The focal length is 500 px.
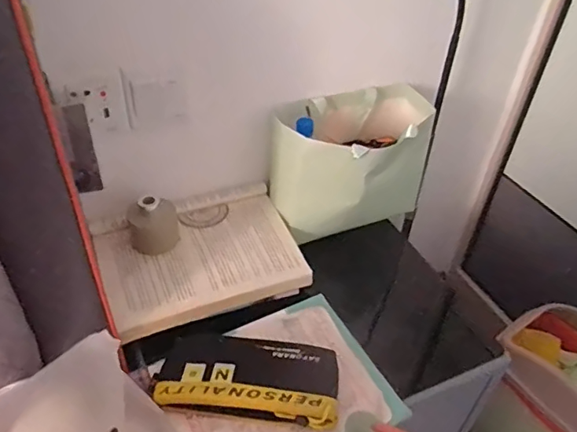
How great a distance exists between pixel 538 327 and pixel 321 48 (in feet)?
2.069

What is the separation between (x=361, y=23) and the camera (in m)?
0.753

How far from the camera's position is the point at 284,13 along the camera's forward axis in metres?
0.715

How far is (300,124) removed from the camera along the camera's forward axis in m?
0.761

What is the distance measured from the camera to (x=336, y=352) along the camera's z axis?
2.157 feet

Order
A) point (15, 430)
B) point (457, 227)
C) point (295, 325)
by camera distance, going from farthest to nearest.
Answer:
point (457, 227), point (295, 325), point (15, 430)

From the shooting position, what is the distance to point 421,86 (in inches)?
32.86

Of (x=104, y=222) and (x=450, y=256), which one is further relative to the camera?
(x=450, y=256)

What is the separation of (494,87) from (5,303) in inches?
35.25

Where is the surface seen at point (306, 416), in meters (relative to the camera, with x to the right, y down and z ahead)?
(0.020, 0.227, 0.566)

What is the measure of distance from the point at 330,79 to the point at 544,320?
581mm

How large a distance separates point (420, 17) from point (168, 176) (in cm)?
45.3

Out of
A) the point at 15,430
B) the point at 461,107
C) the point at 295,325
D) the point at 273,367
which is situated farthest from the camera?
the point at 461,107

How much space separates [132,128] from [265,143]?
213 mm

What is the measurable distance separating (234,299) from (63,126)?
314 mm

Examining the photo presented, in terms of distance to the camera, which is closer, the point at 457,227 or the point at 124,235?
the point at 124,235

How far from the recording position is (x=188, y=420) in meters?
0.578

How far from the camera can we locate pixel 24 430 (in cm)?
43.2

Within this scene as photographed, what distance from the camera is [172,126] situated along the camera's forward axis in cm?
71.8

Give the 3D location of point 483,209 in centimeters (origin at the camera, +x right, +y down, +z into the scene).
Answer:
(45.3, -1.6, 116.0)

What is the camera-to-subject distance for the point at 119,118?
0.659m

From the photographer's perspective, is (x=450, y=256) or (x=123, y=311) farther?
(x=450, y=256)

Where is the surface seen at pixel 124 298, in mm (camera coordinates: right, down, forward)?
(-217, 110, 663)
